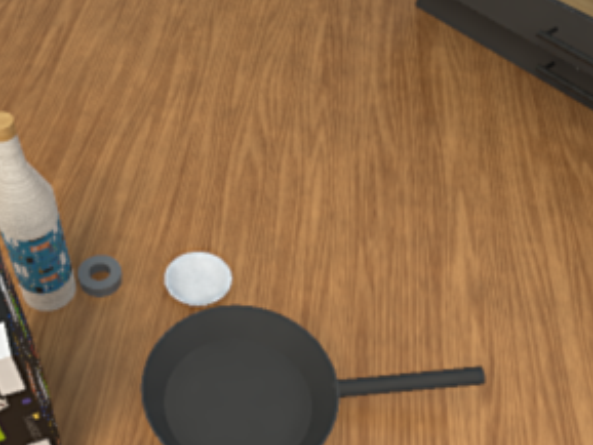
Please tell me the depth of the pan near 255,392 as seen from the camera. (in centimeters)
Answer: Roughly 81.9 centimetres.
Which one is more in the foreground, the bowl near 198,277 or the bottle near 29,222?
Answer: The bottle.
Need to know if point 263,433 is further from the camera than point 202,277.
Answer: No.
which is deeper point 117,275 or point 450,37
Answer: Point 450,37.
